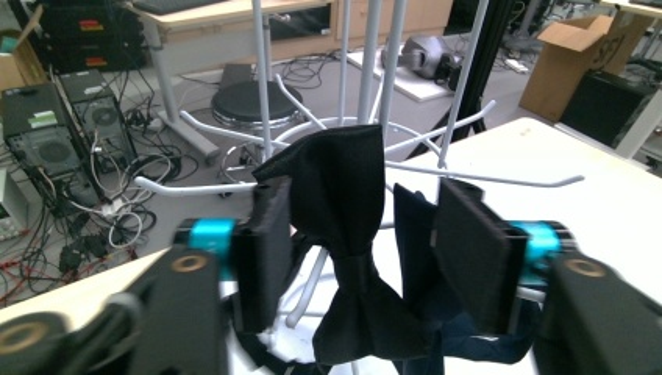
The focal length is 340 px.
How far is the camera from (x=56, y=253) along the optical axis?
1.131 m

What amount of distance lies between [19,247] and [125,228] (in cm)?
33.6

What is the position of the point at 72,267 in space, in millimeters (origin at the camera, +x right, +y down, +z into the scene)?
(-824, 262, 1073)

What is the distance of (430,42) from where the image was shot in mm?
2427

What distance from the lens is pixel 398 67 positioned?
256.8 centimetres

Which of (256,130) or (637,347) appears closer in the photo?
(637,347)

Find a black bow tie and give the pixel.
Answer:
(344, 227)

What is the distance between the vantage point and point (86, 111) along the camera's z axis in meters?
1.279

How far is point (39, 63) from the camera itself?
1.951 metres

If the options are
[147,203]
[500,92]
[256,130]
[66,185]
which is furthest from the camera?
[500,92]

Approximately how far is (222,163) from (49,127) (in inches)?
23.04

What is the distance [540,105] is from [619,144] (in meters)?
0.499

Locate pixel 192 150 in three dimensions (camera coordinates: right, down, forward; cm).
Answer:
(-65.5, -17.0, 161.6)

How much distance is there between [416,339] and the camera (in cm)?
14.4

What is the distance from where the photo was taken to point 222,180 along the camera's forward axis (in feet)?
4.663

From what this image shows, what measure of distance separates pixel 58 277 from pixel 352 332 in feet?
4.237

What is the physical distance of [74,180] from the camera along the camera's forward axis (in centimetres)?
120.7

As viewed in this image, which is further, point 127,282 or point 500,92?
point 500,92
